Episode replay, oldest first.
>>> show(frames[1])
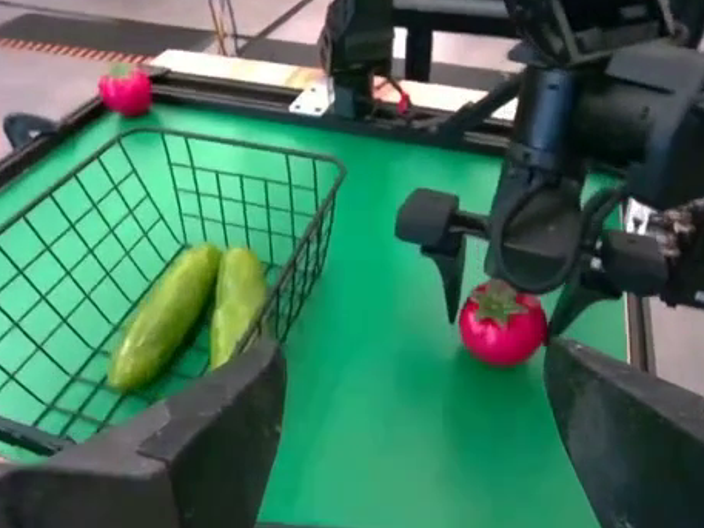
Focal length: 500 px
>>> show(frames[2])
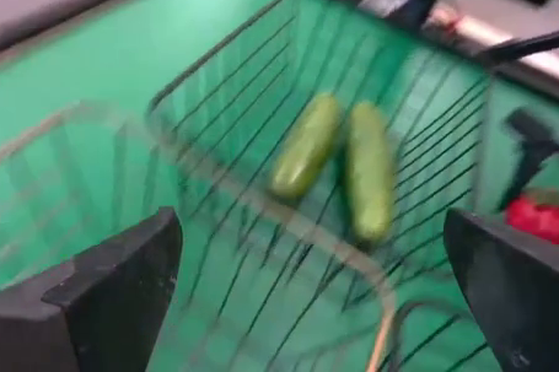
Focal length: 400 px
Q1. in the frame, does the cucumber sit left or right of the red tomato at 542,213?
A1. Left.

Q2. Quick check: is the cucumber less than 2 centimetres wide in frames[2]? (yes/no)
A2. No.

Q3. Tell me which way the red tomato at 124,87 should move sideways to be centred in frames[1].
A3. Right.

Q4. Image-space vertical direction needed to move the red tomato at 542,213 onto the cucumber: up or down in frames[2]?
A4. Up.

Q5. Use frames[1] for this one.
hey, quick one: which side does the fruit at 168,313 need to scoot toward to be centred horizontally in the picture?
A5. Right.

